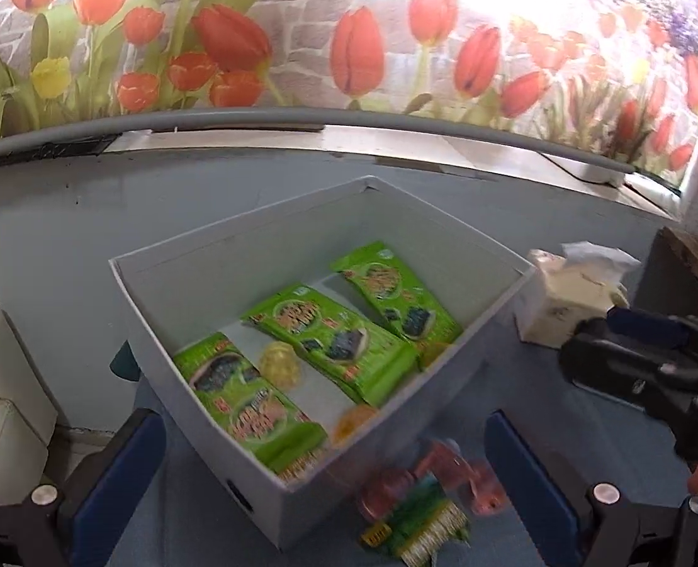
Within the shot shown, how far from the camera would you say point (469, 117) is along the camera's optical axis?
1.418 feet

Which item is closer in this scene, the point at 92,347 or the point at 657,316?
the point at 657,316

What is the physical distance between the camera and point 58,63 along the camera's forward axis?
26.8cm

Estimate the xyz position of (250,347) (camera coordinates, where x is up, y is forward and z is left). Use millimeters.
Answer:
(-59, 347, 91)

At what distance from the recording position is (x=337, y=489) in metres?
0.202

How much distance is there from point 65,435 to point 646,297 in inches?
56.71

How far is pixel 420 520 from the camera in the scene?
216mm

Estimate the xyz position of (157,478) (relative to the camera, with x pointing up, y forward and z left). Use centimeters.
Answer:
(-14.4, 23.5, 14.1)

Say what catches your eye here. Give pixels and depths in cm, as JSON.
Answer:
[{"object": "tissue box", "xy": [569, 296], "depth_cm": 37.2}, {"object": "white open box", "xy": [183, 296], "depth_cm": 30.3}, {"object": "small green packet", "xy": [420, 533], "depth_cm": 20.9}, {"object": "tulip mural wall", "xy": [273, 22], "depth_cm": 31.4}]

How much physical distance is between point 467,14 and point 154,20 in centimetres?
32.8

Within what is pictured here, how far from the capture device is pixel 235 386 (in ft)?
0.963

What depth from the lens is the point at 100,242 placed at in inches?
17.81

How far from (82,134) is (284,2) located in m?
0.246

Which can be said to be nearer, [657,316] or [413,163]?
[657,316]

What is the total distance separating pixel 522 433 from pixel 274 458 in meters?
0.203

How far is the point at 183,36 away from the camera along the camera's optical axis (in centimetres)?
29.9

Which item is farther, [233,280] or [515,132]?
[515,132]

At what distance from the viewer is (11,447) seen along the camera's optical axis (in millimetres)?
453
